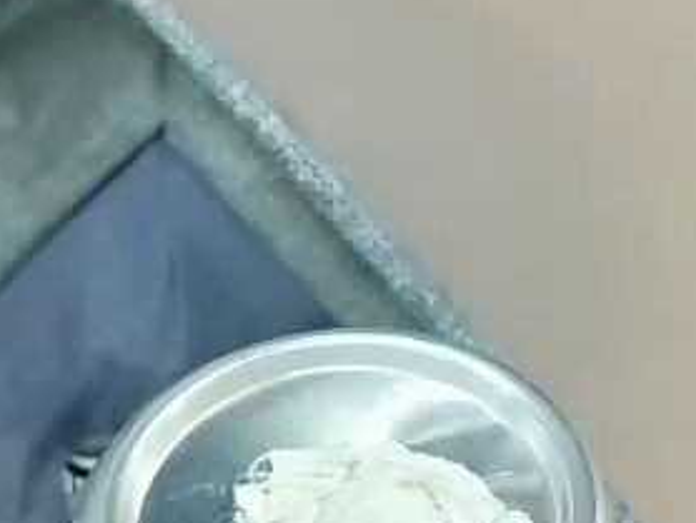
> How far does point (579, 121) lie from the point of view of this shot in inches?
12.5
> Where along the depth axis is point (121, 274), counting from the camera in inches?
11.7
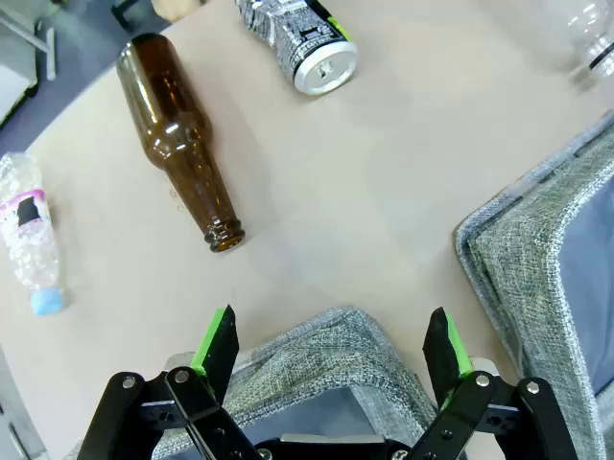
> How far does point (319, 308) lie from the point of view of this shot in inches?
9.5
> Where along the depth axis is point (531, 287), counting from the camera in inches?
5.4
